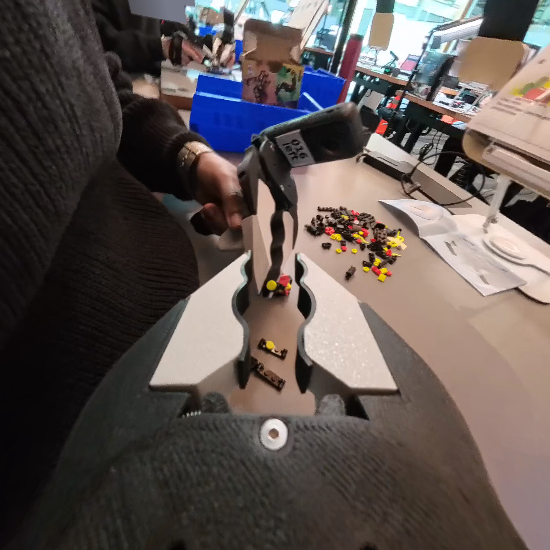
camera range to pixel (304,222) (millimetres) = 392
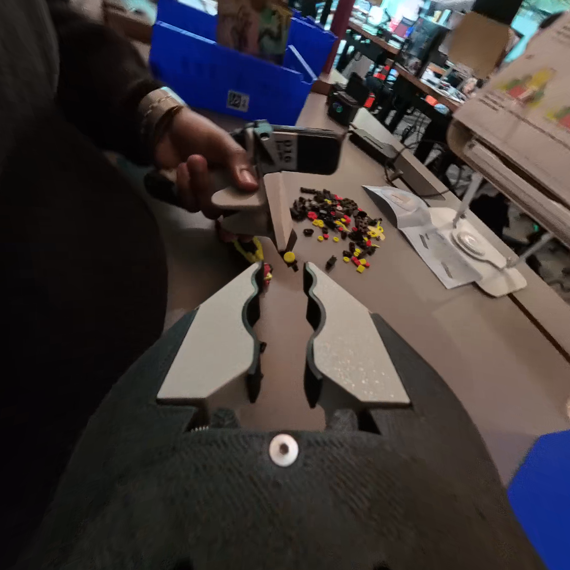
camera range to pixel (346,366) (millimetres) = 72
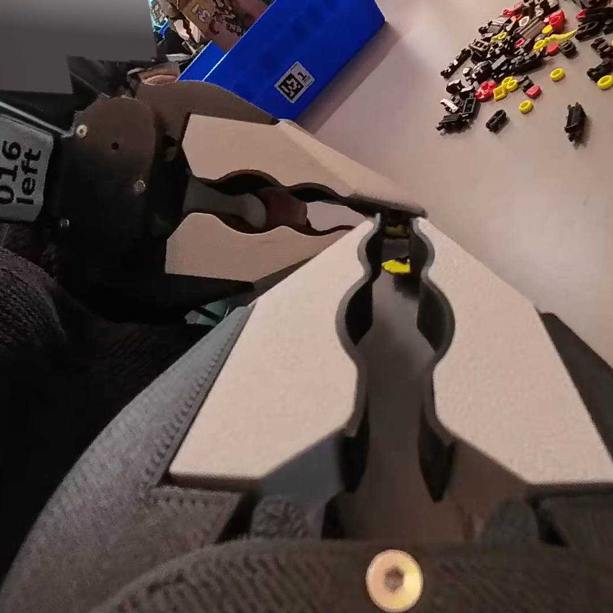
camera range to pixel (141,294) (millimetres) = 203
